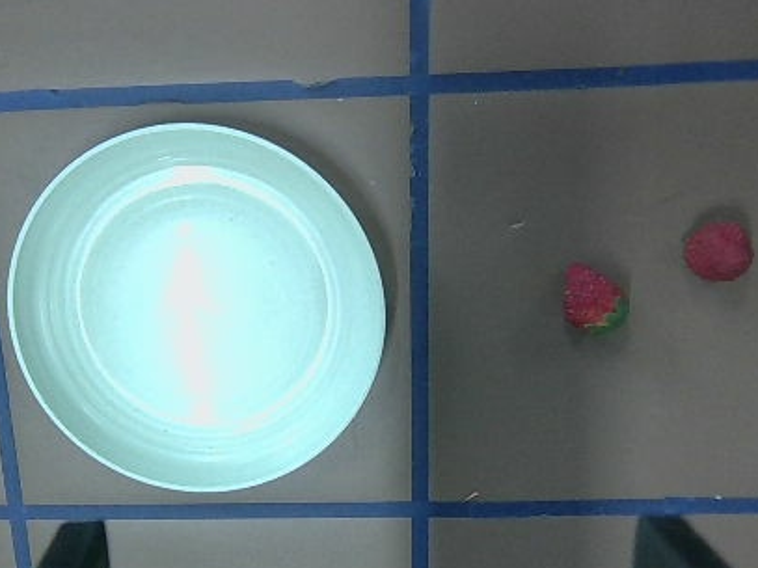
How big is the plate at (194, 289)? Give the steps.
Physical span ≈ 19.6 cm
Edge pixels: (8, 307), (384, 307)
Apparent span = 384 − 8 = 376 px
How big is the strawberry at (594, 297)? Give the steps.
Physical span ≈ 3.0 cm
Edge pixels: (565, 297), (626, 297)
Apparent span = 626 − 565 = 61 px
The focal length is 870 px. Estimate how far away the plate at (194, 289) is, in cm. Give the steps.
Depth = focal length × physical span / apparent span = 870 × 19.6 / 376 = 45.4 cm
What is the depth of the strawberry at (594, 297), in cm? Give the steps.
Depth = focal length × physical span / apparent span = 870 × 3.0 / 61 = 42.8 cm
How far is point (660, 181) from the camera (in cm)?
44.6
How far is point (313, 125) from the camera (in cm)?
44.8
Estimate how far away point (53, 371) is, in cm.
47.1
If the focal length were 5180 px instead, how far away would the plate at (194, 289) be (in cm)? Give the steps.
Depth = focal length × physical span / apparent span = 5180 × 19.6 / 376 = 270.0 cm
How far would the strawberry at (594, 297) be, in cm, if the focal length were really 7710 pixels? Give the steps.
Depth = focal length × physical span / apparent span = 7710 × 3.0 / 61 = 379.2 cm
